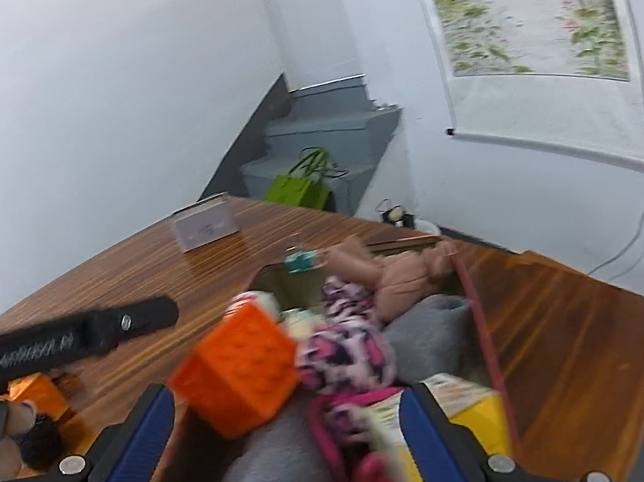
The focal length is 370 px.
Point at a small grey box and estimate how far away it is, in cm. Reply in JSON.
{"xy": [203, 223], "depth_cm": 62.5}
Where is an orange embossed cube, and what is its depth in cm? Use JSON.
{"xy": [237, 376], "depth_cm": 18.8}
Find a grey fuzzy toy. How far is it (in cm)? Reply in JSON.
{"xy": [426, 338], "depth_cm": 22.1}
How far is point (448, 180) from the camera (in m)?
1.344
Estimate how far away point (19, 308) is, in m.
0.710
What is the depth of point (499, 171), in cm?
110.0
